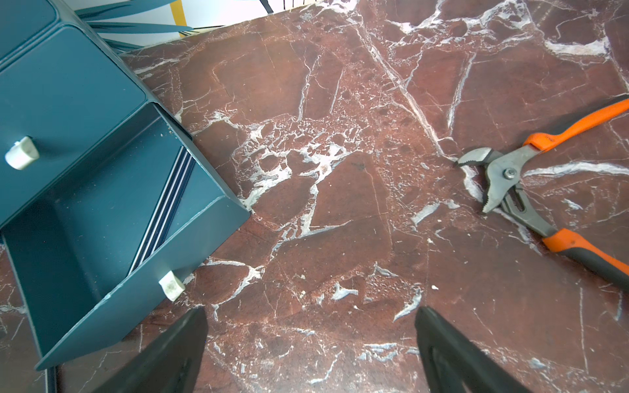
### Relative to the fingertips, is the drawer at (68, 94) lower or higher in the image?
higher

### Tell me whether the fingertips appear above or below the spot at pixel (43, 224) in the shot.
below

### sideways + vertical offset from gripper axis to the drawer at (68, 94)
left by 0.196 metres and up by 0.075 metres

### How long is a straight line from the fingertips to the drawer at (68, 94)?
0.246 metres

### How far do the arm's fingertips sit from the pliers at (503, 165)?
0.243 metres

